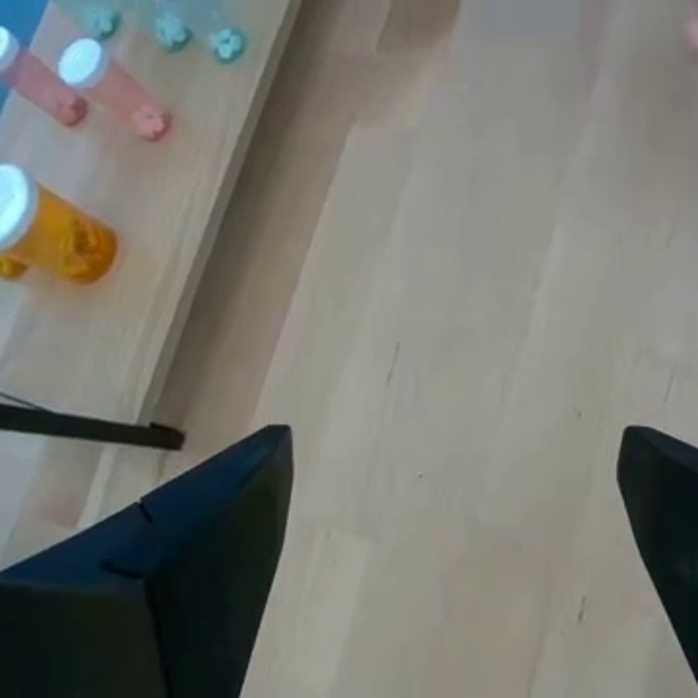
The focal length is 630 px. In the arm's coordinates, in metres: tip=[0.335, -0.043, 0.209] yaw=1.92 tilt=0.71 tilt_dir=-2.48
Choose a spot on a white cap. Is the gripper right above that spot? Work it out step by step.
White cap: pixel (0, 194)
Where the gripper would land: (532, 526)
Gap right in the image ~ -0.242 m
Gap up in the image ~ 0.159 m
Image right, in the arm's axes = (cos(yaw), sin(yaw)) = (cos(1.92), sin(1.92)) = (-0.342, 0.940)
Image up, in the arm's axes = (-sin(yaw), cos(yaw)) = (-0.940, -0.342)
Move = gap right * image right + gap up * image up = -0.242 * (-0.342, 0.940) + 0.159 * (-0.940, -0.342) = (-0.067, -0.282) m
Goal = tip + move = (0.335, -0.043) + (-0.067, -0.282) = (0.268, -0.325) m
Length of the move = sqrt((-0.067)**2 + (-0.282)**2) = 0.290 m
Lined up (within 0.02 m)? 0.290 >= 0.02, so no
